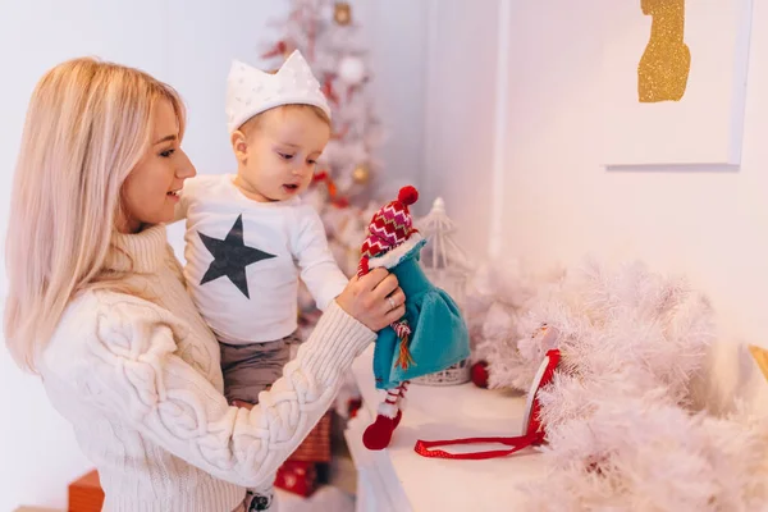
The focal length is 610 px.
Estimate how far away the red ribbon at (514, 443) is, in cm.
113.5
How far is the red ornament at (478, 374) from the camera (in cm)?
150.6
